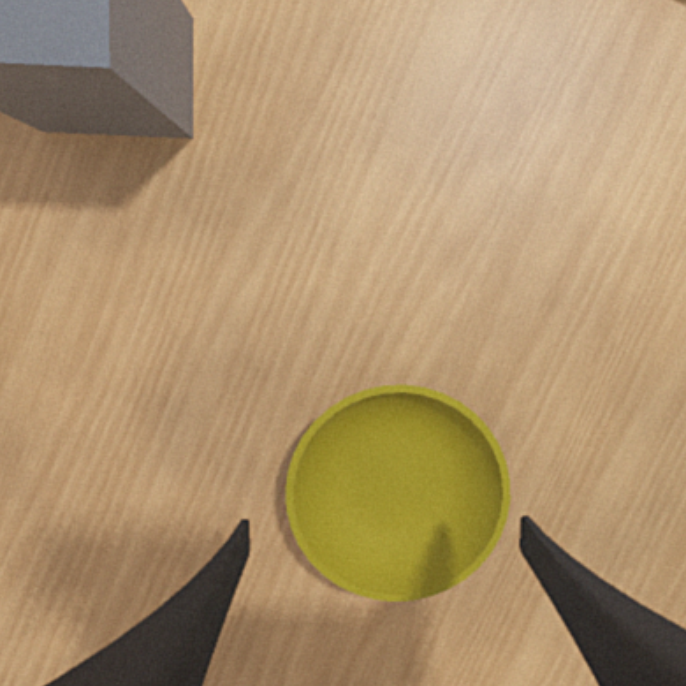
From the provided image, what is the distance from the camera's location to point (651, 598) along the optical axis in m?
0.23

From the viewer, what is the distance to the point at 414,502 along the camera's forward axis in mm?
224

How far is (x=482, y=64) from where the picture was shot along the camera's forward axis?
0.21m

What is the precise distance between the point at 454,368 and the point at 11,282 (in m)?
0.18

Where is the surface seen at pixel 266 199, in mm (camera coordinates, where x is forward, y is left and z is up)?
(215, 30, 58)

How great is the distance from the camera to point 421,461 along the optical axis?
0.22 meters

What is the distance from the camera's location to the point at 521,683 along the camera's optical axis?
236 millimetres

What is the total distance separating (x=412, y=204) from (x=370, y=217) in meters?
0.02

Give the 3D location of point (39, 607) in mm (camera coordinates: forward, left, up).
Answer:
(239, 130, -114)

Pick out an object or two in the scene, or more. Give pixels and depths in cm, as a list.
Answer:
- block [34, 2]: 14.2 cm
- bowl [398, 493]: 22.3 cm

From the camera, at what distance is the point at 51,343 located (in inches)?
8.86

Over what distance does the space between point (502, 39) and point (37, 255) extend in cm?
20.4

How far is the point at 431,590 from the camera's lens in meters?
0.21

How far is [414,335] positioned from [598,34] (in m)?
0.14

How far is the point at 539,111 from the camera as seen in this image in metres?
0.21
